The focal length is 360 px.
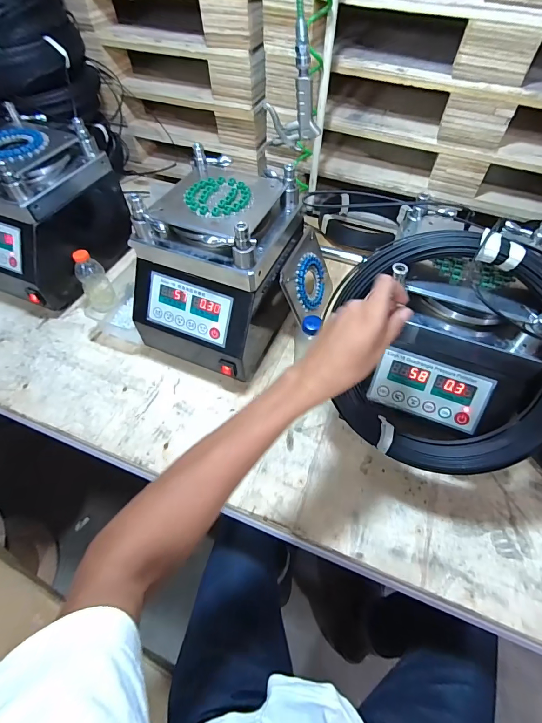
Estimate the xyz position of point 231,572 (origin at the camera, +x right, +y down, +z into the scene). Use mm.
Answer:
(-62, 343, 632)

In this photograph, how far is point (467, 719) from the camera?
1.718 ft

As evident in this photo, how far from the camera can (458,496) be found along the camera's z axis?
556mm

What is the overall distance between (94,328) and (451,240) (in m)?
0.698

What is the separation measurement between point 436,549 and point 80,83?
129.8 centimetres

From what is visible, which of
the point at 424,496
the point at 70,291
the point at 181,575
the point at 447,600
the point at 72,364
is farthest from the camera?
the point at 70,291

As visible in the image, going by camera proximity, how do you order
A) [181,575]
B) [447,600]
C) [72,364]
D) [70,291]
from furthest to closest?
1. [70,291]
2. [72,364]
3. [181,575]
4. [447,600]

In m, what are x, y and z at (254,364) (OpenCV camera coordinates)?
(-0.029, 0.001, 0.709)

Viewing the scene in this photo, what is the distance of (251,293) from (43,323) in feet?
1.696

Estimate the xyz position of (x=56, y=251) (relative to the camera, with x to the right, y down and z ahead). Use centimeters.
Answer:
(-45.4, -24.0, 77.1)

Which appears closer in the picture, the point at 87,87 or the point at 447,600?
the point at 447,600

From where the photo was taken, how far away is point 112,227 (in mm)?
945

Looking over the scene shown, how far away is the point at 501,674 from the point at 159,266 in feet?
4.717

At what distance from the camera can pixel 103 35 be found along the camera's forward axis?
925 millimetres

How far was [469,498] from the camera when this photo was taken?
1.820 feet

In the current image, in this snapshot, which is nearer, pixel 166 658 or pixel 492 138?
pixel 166 658

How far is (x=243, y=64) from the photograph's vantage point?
83.3cm

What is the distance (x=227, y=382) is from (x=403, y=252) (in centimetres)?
40.0

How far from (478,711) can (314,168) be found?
1070 millimetres

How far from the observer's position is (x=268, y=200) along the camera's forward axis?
0.554m

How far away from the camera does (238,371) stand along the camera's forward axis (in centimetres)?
64.5

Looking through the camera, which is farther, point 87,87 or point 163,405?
point 87,87

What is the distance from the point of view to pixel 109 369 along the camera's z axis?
72.4 cm
